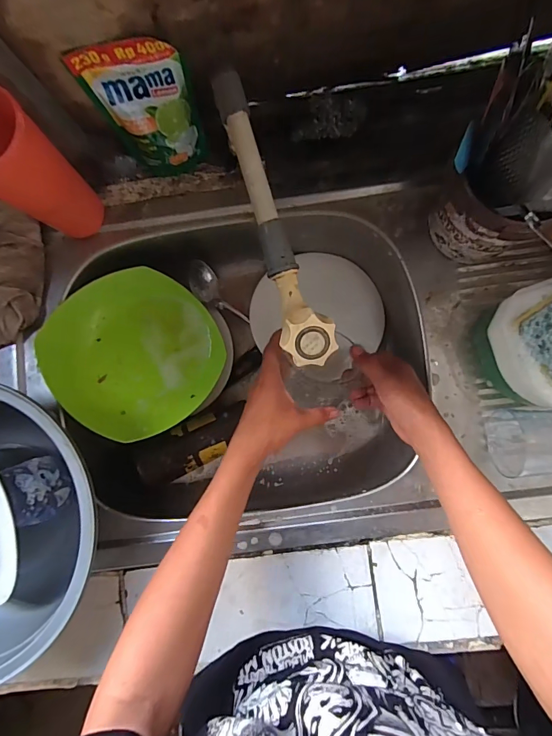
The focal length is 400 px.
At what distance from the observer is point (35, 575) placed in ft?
1.58

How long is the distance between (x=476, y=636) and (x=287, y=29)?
2.275 feet

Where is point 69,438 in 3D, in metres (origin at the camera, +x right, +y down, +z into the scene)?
(-0.211, 0.072, 0.409)

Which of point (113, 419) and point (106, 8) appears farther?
point (113, 419)

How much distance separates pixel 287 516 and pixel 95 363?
1.064 ft

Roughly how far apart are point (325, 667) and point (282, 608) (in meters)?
0.12

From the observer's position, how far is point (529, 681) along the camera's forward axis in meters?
0.31

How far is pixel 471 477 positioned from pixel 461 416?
0.419 ft

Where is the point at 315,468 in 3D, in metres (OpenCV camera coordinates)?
(0.059, 0.149, 0.595)

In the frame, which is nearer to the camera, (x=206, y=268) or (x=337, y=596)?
(x=337, y=596)

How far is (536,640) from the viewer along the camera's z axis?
30.4 cm

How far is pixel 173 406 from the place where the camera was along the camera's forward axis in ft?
1.76

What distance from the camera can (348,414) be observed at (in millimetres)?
605

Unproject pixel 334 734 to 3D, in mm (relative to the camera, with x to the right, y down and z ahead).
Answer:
(37, 229, 251)

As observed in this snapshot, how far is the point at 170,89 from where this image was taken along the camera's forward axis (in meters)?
0.43

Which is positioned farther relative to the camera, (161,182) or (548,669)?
(161,182)

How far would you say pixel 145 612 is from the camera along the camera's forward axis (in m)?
0.33

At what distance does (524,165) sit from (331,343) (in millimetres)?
234

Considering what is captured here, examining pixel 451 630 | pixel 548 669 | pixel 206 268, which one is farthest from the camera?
pixel 206 268

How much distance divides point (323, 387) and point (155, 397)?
23.0 cm

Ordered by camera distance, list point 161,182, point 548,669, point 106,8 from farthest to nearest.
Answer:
point 161,182 → point 106,8 → point 548,669

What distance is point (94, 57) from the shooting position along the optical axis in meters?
0.39

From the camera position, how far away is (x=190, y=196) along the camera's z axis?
0.54 m
